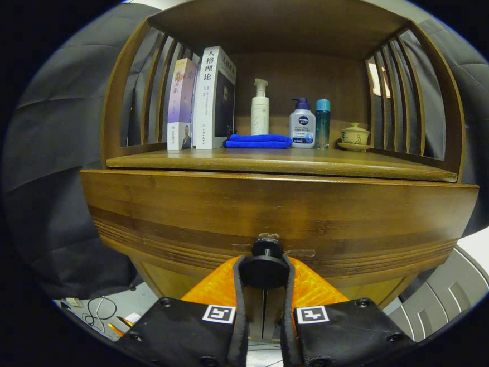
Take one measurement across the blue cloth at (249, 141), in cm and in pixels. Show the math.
Real size ≈ 13.3 cm
Edge pixels: (226, 141), (291, 141)
Apparent size = 291 - 226 = 65 px
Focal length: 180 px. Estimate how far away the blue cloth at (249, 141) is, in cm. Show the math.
Depth = focal length · real size / apparent size = 180 · 13.3 / 65 = 36.8 cm
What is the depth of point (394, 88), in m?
0.290
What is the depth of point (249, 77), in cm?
46.3
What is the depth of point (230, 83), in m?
0.374
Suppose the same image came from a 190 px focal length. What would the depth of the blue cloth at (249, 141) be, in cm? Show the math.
Depth = focal length · real size / apparent size = 190 · 13.3 / 65 = 38.9 cm
